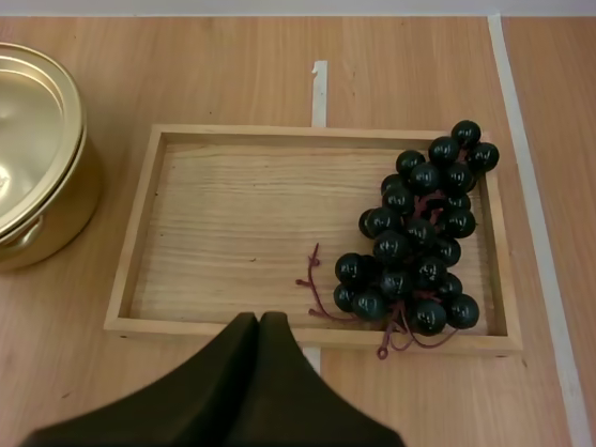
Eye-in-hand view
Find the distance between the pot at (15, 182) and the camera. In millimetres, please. 257 millimetres
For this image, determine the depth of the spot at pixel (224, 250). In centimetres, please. 29.8 centimetres
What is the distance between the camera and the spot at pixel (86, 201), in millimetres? 306 millimetres
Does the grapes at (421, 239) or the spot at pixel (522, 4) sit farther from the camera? the spot at pixel (522, 4)
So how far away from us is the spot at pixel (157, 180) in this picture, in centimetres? 32.2 centimetres
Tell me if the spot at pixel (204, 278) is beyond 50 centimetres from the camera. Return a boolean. false
